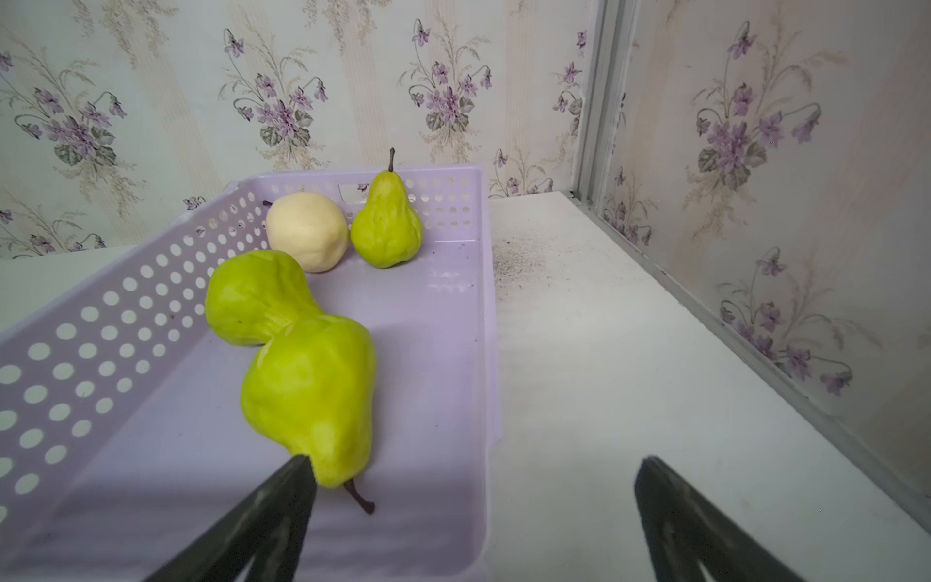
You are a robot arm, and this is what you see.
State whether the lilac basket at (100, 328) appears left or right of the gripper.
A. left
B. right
A.
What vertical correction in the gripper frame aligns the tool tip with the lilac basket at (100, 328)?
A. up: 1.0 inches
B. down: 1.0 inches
B.
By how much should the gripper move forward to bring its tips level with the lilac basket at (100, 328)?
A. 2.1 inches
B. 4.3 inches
B.
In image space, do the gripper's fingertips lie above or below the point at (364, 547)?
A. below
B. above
B.
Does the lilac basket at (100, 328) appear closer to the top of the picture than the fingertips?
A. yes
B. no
A.
